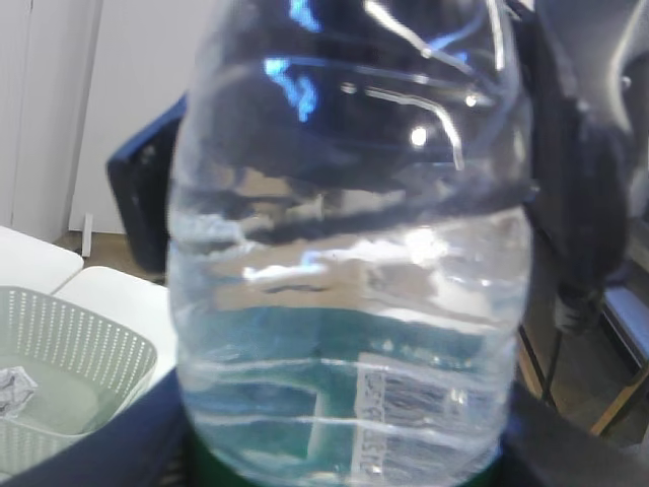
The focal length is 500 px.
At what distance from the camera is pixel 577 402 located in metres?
2.374

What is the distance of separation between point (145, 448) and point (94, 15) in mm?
2114

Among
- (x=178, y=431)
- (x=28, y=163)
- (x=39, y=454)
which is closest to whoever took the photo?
(x=178, y=431)

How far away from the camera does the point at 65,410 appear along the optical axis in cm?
56.9

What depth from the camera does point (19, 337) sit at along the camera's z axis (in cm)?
60.3

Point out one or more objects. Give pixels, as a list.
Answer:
- bottle [351,273]
- thin black cable [553,367]
- dark grey rounded arm housing [584,183]

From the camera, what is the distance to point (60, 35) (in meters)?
1.678

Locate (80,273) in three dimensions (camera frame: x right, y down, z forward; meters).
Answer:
(-0.384, 0.073, 0.790)

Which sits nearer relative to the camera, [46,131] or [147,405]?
[147,405]

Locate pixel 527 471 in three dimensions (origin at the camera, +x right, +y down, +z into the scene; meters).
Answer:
(0.026, 0.031, 0.064)

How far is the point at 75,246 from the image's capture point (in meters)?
2.110

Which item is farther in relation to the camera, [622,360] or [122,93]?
[622,360]

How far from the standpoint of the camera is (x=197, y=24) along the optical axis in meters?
1.964

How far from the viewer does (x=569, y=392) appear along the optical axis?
2434 millimetres

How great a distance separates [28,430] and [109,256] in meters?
1.808

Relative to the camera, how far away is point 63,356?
60.4 cm

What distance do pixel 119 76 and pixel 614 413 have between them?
240.4 cm

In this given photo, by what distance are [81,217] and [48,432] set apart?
1949mm
